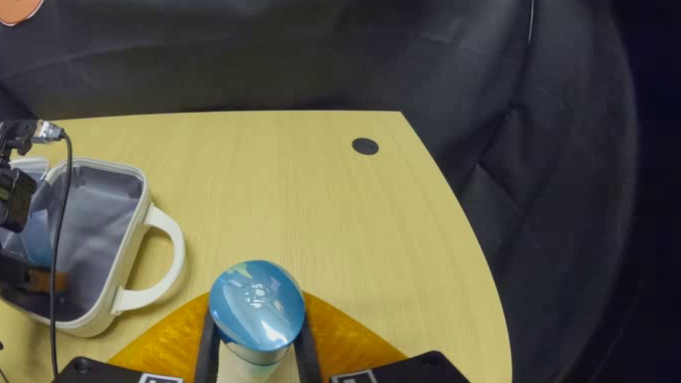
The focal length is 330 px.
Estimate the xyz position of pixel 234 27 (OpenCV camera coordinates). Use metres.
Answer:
(-0.184, -0.360, 0.539)

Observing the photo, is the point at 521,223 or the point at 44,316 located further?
the point at 521,223

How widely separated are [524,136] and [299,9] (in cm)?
71.1

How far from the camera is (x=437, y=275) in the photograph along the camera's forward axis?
437 millimetres

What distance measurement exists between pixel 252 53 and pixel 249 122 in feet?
0.530

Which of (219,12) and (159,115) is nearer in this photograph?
(219,12)

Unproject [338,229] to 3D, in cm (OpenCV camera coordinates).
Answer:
(0.0, 6.1, 47.1)

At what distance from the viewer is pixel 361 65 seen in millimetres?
659

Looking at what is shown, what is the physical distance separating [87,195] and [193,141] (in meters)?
0.242

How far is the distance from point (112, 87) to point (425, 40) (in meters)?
0.719

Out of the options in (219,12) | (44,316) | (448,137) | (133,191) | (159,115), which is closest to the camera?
(44,316)

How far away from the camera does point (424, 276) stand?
1.422 ft

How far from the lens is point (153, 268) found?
360mm

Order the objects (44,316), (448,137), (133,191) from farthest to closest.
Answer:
1. (448,137)
2. (133,191)
3. (44,316)

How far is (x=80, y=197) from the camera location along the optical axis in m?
0.381

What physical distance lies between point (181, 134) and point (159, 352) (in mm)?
595

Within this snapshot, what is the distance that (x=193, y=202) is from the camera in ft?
1.509

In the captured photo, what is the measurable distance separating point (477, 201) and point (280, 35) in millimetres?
849

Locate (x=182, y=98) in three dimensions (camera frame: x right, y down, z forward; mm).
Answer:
(-342, -240, 644)

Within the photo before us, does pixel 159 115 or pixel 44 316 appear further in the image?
pixel 159 115

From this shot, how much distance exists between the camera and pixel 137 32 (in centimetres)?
50.3

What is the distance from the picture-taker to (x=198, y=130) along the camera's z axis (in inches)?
23.69

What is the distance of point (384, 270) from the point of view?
16.99 inches
